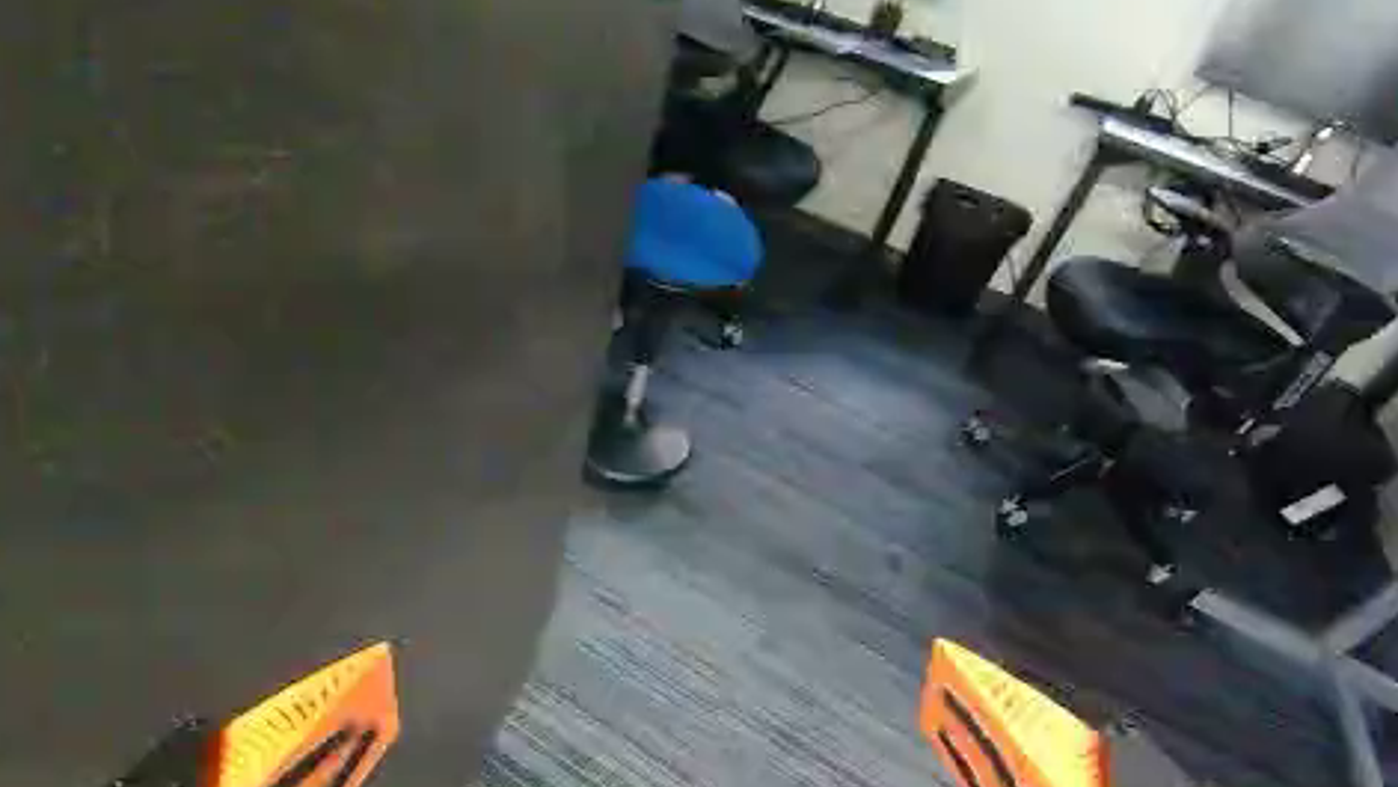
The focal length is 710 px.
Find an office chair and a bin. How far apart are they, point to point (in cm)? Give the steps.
Office chair: pixel (1173, 322), depth ~ 152.7 cm
Bin: pixel (966, 247), depth ~ 251.2 cm
Offset across the image ~ 50.8 cm
Depth offset = 251.2 - 152.7 = 98.5 cm
Total distance = sqrt(offset across the image**2 + depth offset**2) = sqrt(50.8**2 + 98.5**2) = 110.8 cm
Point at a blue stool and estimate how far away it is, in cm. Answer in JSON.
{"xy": [690, 236], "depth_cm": 123.8}
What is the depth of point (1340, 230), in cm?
148.6
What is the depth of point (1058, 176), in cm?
245.7
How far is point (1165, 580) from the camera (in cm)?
169.3
